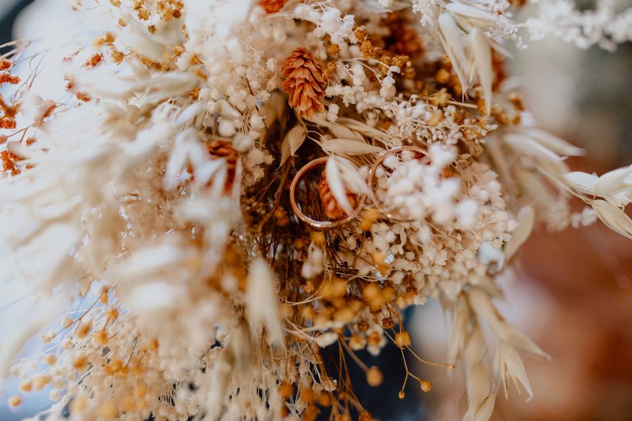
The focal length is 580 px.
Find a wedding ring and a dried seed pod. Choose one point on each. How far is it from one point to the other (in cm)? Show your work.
Wedding ring: at (308, 218), depth ~ 16.6 cm
Dried seed pod: at (303, 82), depth ~ 17.0 cm
Offset in the image plane ~ 4.0 cm
Depth offset = 17.0 - 16.6 = 0.4 cm
Distance = sqrt(offset in the image plane**2 + depth offset**2) = sqrt(4.0**2 + 0.4**2) = 4.0 cm
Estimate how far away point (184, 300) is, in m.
0.13
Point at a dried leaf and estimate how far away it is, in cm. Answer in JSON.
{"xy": [482, 64], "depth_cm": 17.1}
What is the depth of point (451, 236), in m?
0.18
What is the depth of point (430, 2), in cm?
17.2
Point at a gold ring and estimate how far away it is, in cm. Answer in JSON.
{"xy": [373, 180], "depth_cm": 17.3}
